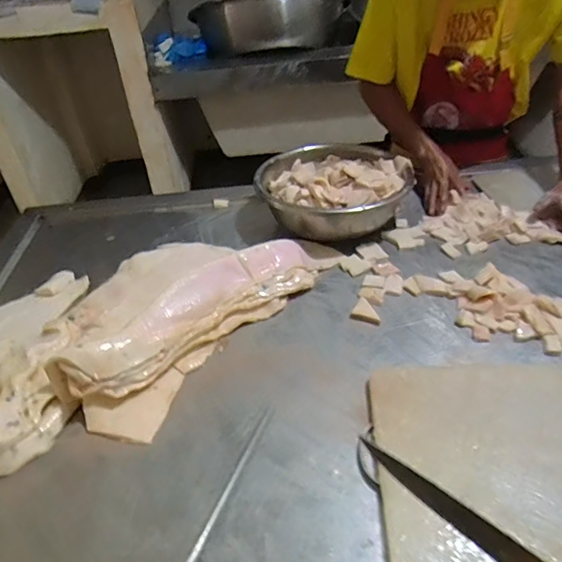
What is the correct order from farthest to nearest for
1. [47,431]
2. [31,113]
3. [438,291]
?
[31,113]
[438,291]
[47,431]

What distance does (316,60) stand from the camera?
1.81 meters

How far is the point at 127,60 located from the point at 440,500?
184.1 cm

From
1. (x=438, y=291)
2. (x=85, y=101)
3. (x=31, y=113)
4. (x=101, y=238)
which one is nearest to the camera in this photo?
(x=438, y=291)

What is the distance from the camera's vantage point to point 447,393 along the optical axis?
67.7 centimetres

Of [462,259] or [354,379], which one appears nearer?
[354,379]

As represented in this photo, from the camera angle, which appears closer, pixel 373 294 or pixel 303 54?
pixel 373 294

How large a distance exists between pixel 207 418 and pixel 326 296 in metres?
0.32

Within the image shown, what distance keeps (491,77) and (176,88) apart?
1.34 meters

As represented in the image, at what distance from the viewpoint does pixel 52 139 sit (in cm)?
229.5

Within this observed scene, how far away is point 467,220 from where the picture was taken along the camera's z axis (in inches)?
39.34

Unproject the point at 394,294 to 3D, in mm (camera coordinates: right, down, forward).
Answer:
(212, 25, 868)

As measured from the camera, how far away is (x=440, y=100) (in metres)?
1.11

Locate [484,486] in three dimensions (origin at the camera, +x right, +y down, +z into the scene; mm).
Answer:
(250, 252, 570)

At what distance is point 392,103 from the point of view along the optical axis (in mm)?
1128

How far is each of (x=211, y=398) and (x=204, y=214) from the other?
548mm

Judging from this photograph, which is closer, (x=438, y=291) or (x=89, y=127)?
(x=438, y=291)

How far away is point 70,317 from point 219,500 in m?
0.46

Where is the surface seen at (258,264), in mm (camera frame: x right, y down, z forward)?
(-42, -31, 880)

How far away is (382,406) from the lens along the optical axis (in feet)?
2.21

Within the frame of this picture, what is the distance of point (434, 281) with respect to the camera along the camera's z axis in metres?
0.88

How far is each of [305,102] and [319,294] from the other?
4.158 feet

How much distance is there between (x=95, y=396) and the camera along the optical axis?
693 millimetres
